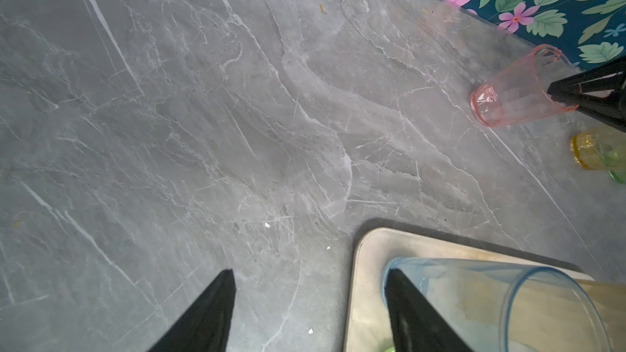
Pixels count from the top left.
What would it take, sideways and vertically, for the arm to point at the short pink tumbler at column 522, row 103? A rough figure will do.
276 mm right and 4 mm up
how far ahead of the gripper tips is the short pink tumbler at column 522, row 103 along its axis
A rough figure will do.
~230 mm
